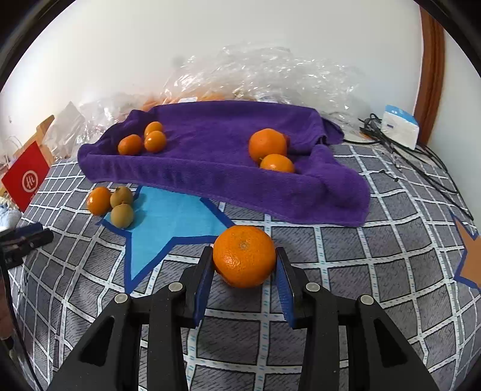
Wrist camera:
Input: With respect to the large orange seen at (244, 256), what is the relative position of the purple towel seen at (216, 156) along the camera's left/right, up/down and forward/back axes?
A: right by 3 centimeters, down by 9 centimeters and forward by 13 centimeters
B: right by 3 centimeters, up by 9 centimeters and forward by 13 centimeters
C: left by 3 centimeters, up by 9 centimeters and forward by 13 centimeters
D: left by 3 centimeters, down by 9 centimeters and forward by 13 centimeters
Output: C
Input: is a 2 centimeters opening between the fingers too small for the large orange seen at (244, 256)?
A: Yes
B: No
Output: A
